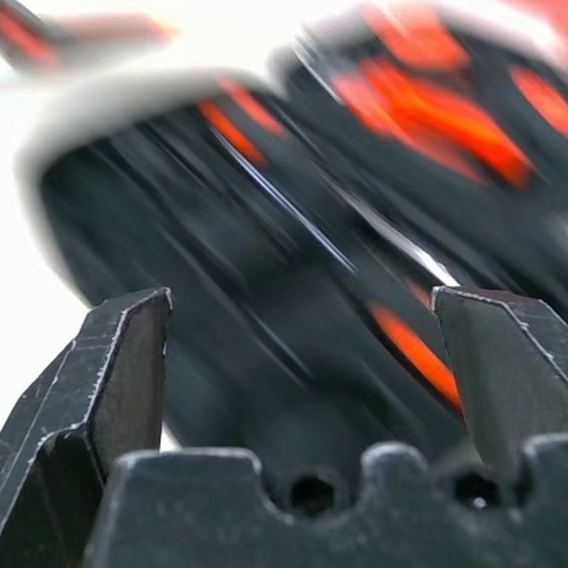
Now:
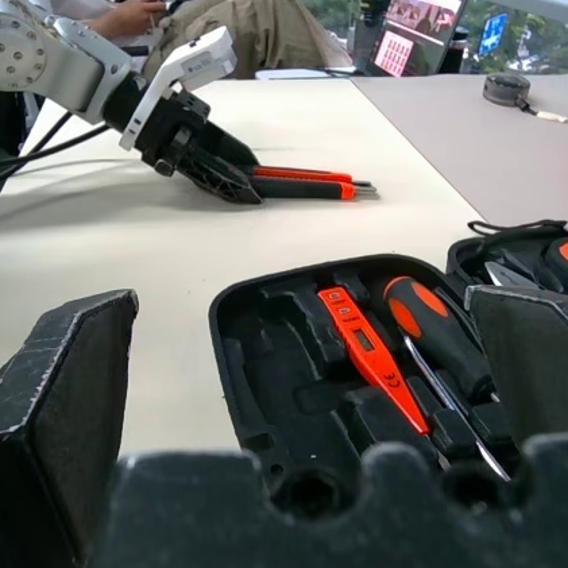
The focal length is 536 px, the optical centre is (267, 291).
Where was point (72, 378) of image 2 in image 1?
on the gripper
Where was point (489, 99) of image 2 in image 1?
out of view
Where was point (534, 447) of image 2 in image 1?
on the gripper
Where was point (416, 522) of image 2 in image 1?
on the gripper
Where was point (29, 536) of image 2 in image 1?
on the gripper
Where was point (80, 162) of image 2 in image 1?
out of view
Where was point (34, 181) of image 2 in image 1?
out of view
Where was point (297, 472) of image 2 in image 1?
on the gripper
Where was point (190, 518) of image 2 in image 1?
on the gripper
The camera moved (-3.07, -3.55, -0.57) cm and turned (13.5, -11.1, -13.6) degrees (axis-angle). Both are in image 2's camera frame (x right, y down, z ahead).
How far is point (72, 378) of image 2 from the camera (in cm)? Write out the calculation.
Match in image 1: it moves with the camera, so can't triangulate
Estimated depth ≈ 6.7 cm
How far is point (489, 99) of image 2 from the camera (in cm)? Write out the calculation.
Match in image 1: out of view, so can't triangulate
Estimated depth ≈ 68.2 cm
